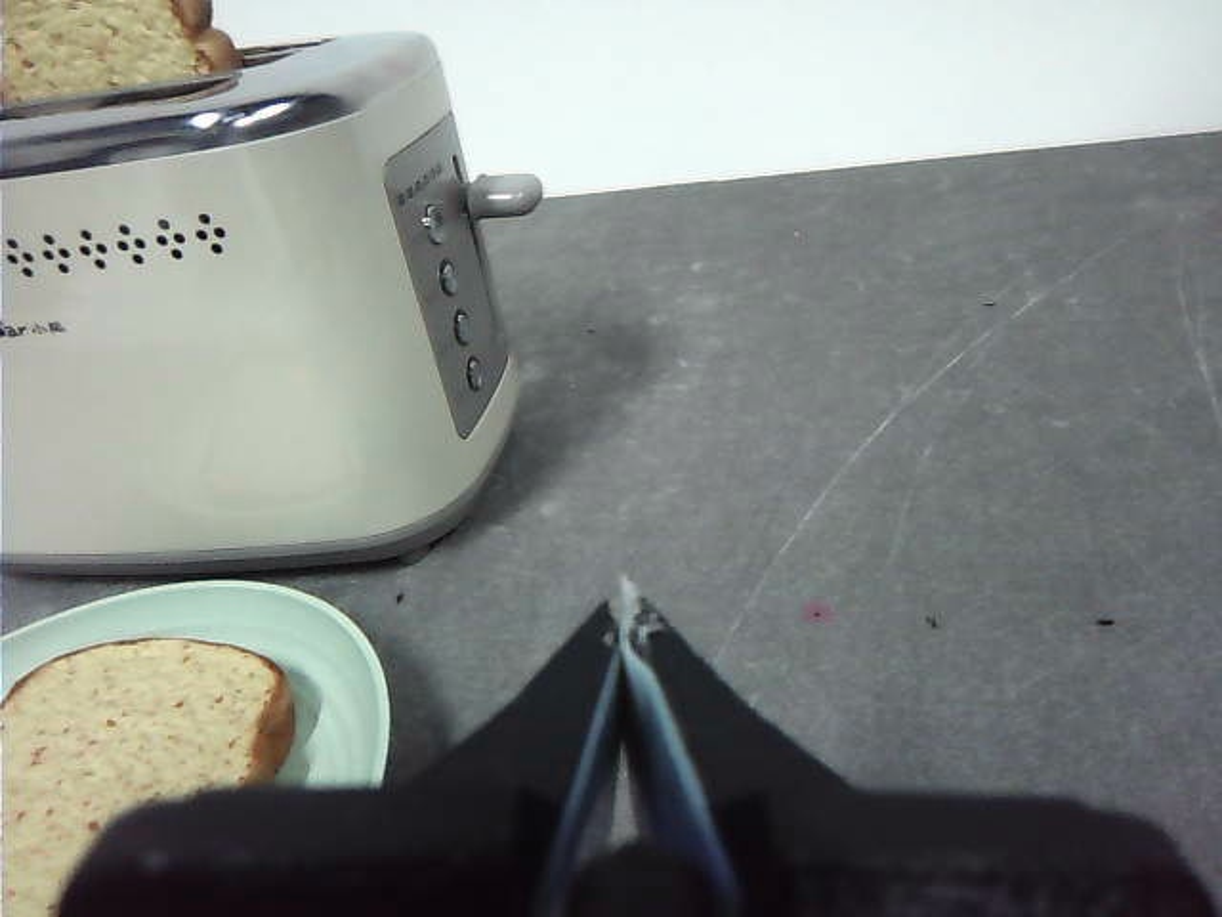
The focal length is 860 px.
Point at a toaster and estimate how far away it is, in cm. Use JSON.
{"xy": [260, 373], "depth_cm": 29.7}
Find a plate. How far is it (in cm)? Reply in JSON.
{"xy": [325, 654], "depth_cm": 29.8}
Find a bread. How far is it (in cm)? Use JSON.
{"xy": [117, 726], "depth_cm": 27.4}
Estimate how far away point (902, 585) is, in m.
0.305
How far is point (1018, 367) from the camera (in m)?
0.416
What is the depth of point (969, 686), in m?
0.265
